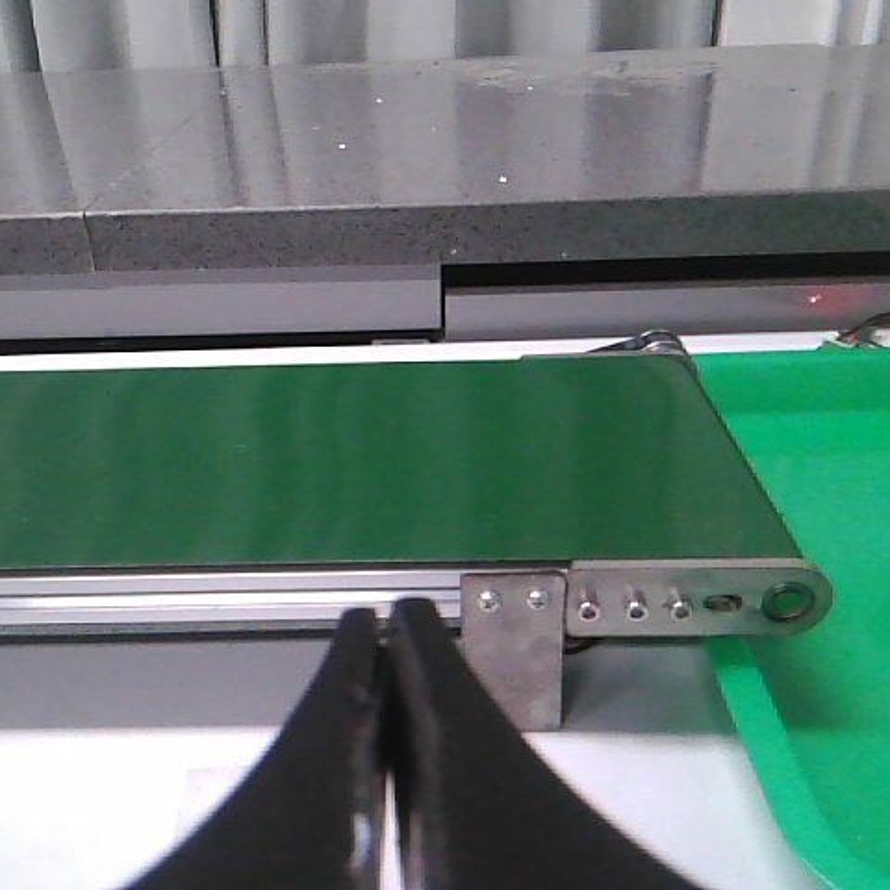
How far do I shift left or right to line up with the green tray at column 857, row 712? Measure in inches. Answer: right 6.3
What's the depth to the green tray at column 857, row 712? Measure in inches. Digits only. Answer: 12.5
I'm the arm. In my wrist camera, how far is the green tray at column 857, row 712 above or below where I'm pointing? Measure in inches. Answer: down 5.3
